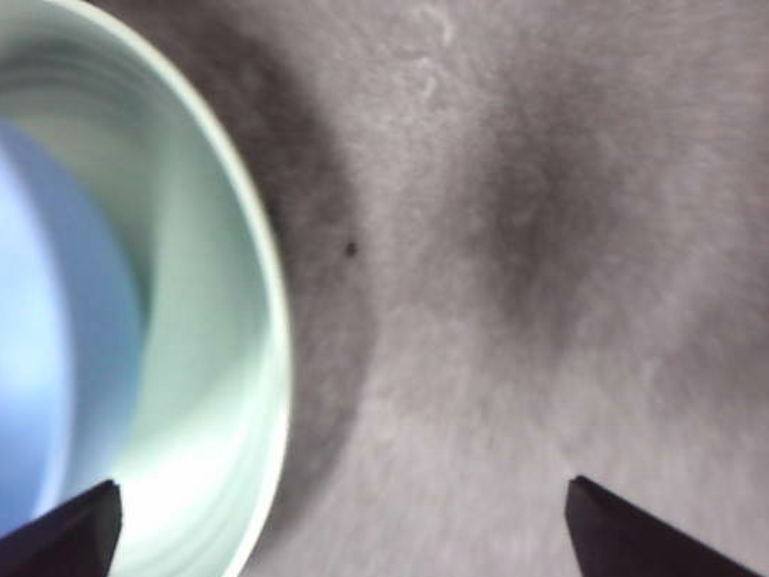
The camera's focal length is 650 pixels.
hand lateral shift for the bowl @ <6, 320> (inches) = 4.3 left
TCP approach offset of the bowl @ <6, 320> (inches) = 3.7
